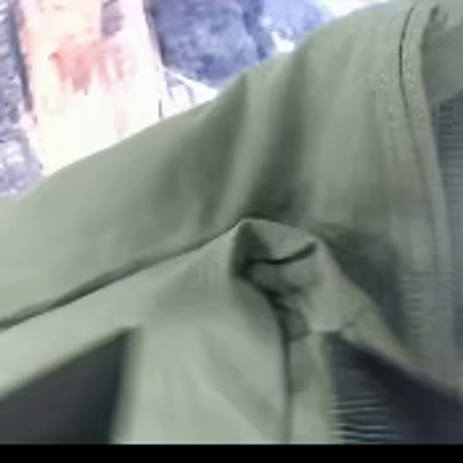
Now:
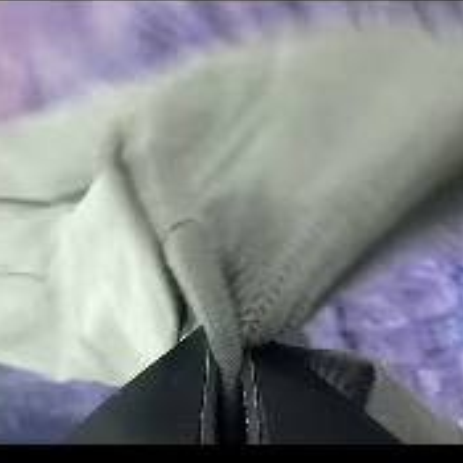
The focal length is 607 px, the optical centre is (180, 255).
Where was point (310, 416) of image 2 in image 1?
on the gripper
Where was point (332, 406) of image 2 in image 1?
on the gripper
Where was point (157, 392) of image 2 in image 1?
on the gripper
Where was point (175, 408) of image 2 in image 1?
on the gripper
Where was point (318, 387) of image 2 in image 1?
on the gripper
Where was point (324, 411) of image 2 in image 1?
on the gripper
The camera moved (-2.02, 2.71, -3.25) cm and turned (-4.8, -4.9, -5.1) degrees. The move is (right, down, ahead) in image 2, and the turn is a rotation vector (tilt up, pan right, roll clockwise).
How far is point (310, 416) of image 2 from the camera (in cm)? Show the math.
In image 1: it moves with the camera, so can't triangulate
Depth ≈ 10.8 cm
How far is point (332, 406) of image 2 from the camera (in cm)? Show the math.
In image 1: it moves with the camera, so can't triangulate
Depth ≈ 11.2 cm
